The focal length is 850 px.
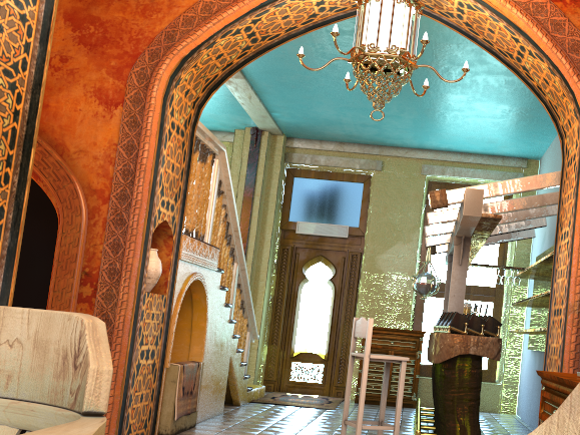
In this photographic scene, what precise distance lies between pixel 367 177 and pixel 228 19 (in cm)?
795

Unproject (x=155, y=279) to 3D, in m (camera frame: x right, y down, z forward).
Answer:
(-1.14, 0.55, 7.80)

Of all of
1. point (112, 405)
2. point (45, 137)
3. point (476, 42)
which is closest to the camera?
point (112, 405)

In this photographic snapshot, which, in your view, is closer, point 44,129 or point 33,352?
point 33,352

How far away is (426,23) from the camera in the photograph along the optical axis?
29.3ft

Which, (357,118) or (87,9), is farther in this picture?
(357,118)

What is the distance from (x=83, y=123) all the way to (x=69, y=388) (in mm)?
6258

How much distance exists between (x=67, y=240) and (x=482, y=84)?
5.71 m

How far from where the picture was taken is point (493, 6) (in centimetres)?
720

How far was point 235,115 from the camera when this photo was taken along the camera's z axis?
46.4ft

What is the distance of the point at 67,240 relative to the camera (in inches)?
291

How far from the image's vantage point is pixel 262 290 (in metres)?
14.7

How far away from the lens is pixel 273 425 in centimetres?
1006

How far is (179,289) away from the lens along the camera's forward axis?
28.2ft

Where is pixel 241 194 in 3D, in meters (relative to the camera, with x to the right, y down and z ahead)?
(-0.77, -0.37, 14.72)

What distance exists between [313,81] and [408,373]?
5.21 meters

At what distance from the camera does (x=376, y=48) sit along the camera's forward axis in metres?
6.10

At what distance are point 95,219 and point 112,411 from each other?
62.4 inches

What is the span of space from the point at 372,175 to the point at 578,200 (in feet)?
27.4

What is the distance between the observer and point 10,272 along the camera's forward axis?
520 cm

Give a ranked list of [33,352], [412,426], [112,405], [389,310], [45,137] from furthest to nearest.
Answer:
1. [389,310]
2. [412,426]
3. [45,137]
4. [112,405]
5. [33,352]

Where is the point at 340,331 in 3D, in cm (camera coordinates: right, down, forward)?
(93, 199, 1489)

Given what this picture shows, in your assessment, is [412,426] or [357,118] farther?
[357,118]
